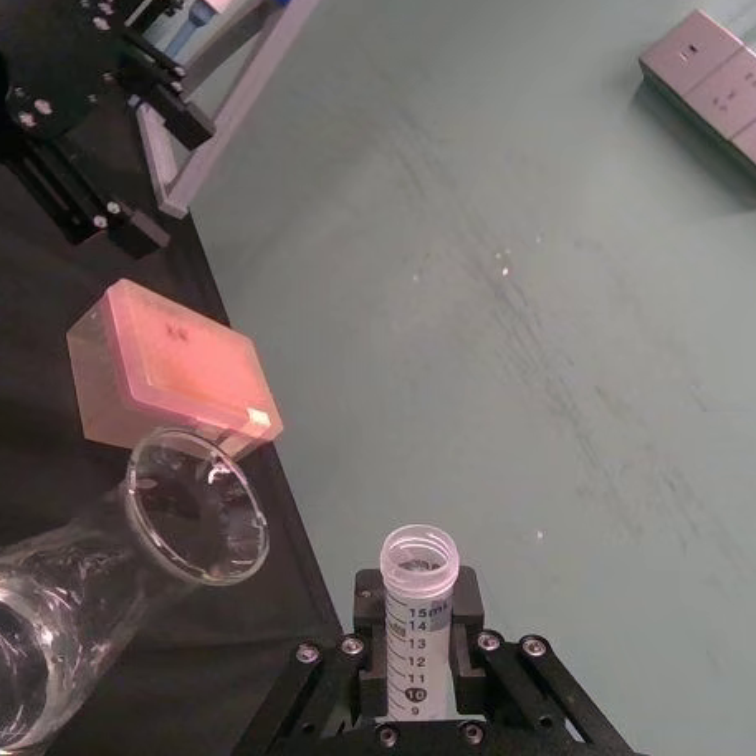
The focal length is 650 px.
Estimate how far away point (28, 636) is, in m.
0.172
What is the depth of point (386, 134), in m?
1.005
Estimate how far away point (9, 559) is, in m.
0.181
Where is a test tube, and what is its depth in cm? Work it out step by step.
Position in the image: (419, 611)
Edge pixels: (386, 622), (450, 622)
Span in the image = 450 - 386 = 64 px
True span ≈ 1.4 cm
Distance = focal length · true span / span in the image = 650 · 1.4 / 64 = 14.2 cm
